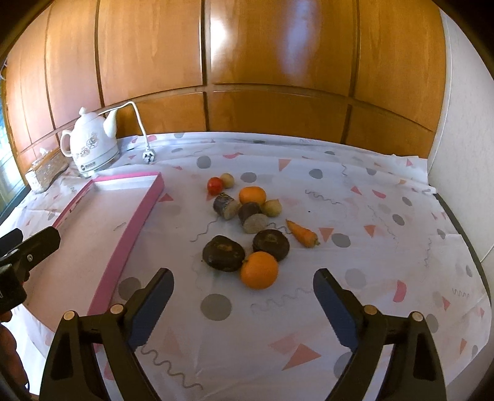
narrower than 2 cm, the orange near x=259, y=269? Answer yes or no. No.
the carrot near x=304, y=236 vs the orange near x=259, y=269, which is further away The carrot.
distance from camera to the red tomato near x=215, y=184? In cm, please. 30 cm.
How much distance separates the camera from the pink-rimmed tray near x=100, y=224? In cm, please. 25 cm.
